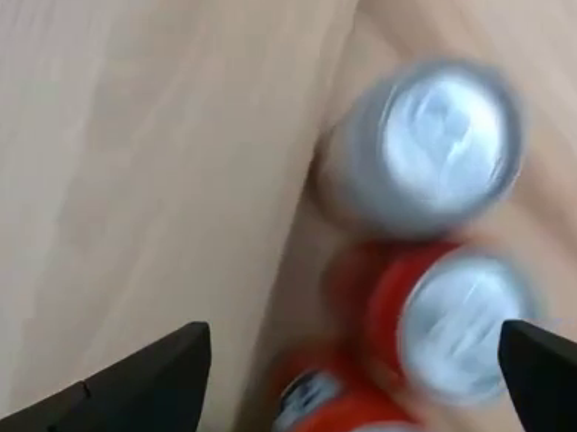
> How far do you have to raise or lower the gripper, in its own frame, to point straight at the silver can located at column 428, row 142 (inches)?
up: 1.3
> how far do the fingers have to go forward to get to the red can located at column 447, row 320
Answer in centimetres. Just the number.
5.3
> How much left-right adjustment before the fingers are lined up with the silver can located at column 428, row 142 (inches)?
right: 1.1
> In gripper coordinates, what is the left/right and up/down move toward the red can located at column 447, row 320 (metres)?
right: 0.035, down: 0.024
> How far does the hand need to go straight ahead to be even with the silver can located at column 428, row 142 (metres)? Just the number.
0.073
